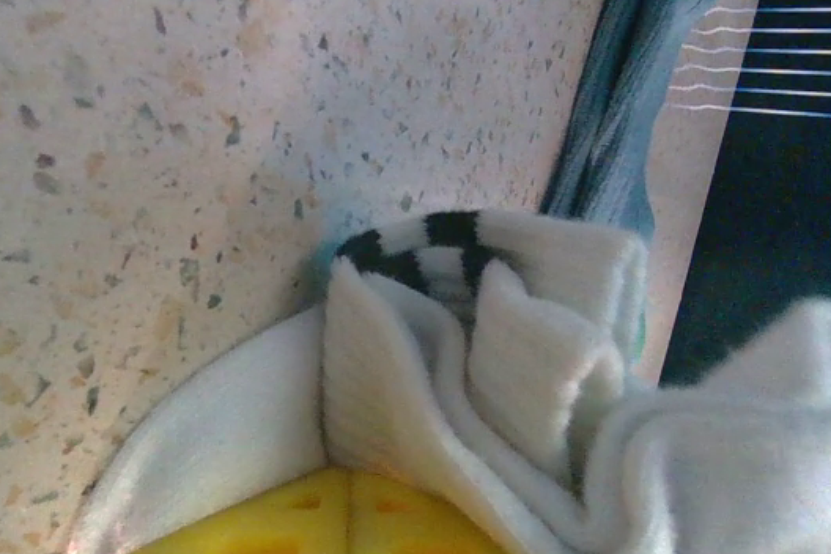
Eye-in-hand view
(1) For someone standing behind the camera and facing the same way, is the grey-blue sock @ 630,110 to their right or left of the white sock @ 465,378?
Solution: right
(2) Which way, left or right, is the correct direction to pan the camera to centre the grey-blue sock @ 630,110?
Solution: right
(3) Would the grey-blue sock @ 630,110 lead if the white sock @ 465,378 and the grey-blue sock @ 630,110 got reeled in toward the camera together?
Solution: no
